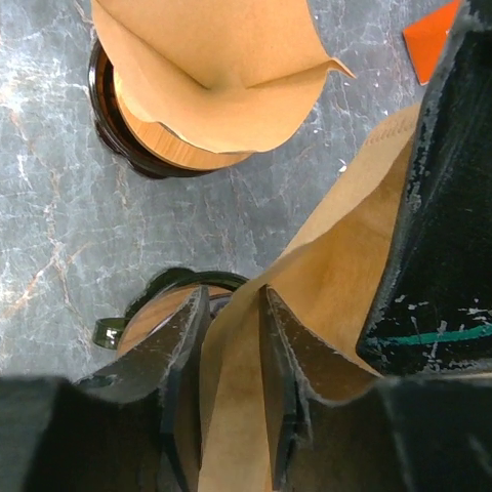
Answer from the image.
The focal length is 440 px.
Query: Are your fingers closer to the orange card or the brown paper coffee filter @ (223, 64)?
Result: The brown paper coffee filter sits closer.
